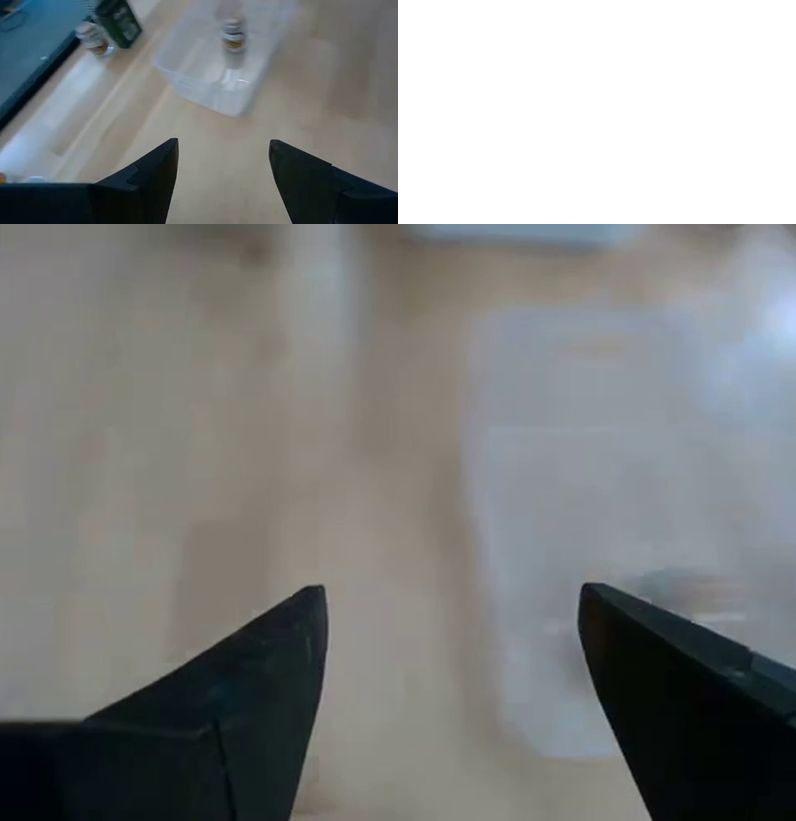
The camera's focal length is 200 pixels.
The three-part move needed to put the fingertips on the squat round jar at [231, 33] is 37 mm right, 66 mm up and 241 mm forward.
